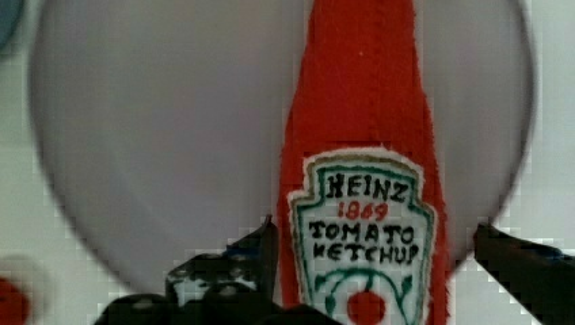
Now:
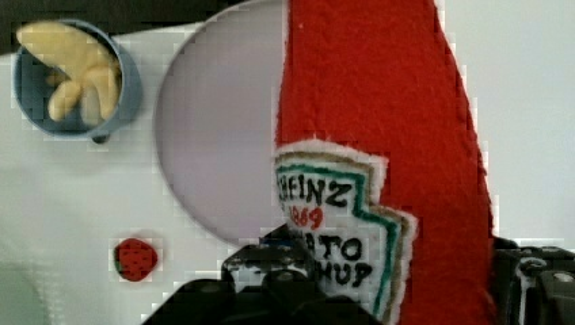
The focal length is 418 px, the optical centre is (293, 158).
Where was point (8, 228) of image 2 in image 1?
out of view
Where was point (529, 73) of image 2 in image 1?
out of view
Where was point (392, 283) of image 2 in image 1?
moved
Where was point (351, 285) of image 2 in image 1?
moved
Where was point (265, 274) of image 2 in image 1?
on the gripper
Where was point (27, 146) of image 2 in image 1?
out of view
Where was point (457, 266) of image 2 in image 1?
moved
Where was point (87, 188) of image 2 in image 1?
out of view
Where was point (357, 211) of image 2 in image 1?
moved
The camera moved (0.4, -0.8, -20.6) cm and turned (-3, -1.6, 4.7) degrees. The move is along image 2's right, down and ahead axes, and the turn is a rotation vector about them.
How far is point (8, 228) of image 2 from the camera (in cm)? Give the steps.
Same point in image 1: out of view, so can't triangulate
Depth ~ 43.0 cm
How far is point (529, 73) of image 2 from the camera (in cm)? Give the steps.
Same point in image 1: out of view, so can't triangulate
Depth ~ 41.5 cm
